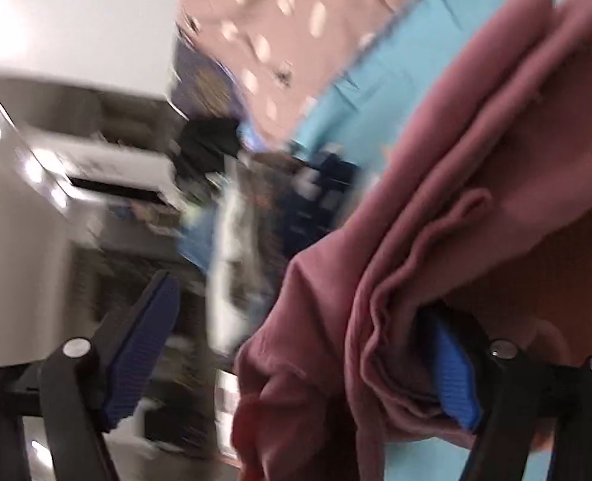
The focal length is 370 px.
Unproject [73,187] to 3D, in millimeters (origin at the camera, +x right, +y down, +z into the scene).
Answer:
(-2644, -537, 3818)

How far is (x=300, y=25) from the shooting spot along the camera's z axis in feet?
2.26

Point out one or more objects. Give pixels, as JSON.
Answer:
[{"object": "pink garment", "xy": [479, 182]}]

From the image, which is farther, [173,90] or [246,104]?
[173,90]

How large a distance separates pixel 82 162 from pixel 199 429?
3.46 m

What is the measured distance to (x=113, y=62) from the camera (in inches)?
59.25

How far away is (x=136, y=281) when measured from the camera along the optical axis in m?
5.51

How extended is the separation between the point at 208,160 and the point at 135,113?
318.0cm

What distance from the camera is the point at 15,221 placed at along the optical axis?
3.36m

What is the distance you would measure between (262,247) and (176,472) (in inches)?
199.18

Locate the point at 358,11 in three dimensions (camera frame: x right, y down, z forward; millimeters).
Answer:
(102, -354, 496)

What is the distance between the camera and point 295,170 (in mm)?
508

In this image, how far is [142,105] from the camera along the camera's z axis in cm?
389.2

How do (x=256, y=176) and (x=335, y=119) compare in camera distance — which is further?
(x=335, y=119)

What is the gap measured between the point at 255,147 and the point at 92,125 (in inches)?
133.18

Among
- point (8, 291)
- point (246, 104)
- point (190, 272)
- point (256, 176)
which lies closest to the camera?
point (256, 176)

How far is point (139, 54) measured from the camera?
1.44 metres

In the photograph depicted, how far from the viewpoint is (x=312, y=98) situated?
0.70m
